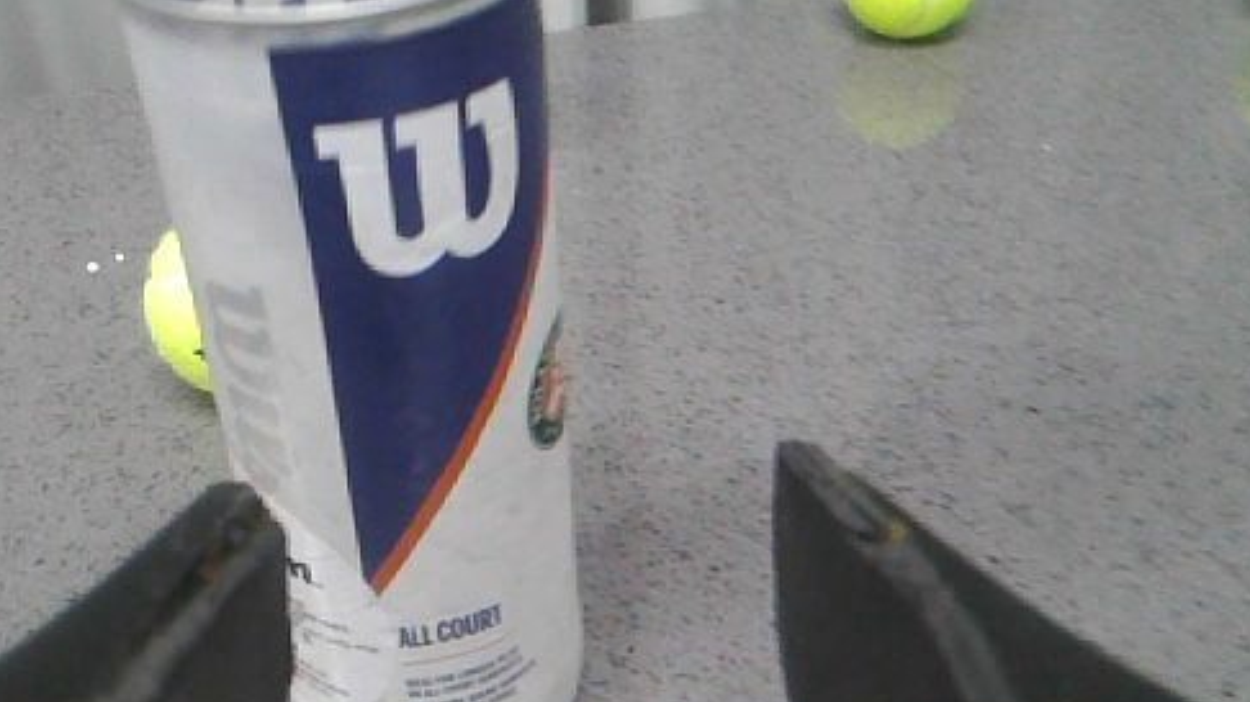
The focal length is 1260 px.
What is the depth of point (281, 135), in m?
0.199
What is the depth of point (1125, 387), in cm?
42.0
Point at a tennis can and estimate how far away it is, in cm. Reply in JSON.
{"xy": [335, 42], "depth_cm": 19.1}
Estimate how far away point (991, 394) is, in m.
0.421
